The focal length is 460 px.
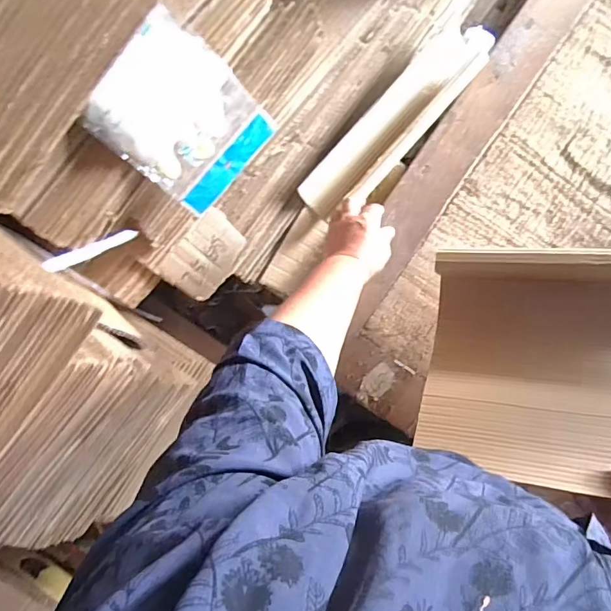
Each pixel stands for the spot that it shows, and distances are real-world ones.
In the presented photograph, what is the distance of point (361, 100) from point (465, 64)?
0.164m

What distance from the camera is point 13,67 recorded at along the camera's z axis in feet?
1.294

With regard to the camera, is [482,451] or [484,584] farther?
[482,451]

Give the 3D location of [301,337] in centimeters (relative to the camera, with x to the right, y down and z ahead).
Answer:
(-0.1, 3.0, 39.8)

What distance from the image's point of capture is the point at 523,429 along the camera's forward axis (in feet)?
1.747

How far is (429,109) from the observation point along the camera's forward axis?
27.27 inches

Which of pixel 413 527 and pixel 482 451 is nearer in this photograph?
pixel 413 527

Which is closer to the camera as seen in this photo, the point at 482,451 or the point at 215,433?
the point at 215,433

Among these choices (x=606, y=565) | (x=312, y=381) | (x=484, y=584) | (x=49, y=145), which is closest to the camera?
(x=484, y=584)

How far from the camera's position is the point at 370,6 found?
617 mm

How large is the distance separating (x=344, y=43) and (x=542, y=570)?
63.0 cm

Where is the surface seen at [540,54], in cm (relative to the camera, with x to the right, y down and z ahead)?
(36.2, -37.9, 69.5)

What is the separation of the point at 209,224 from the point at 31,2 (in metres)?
0.311

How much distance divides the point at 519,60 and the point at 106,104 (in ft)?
1.943

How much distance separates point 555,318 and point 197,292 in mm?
492

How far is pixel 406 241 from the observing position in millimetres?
706

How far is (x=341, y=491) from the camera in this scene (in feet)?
0.695

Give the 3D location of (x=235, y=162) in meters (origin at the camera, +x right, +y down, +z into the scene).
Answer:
(-0.078, -0.165, 0.565)

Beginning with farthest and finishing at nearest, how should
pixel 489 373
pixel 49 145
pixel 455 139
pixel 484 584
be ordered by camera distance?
pixel 455 139 > pixel 489 373 > pixel 49 145 > pixel 484 584

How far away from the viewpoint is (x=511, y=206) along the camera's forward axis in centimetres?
69.2

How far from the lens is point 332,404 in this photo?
400 millimetres

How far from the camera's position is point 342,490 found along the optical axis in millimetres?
213

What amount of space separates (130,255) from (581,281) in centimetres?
58.3
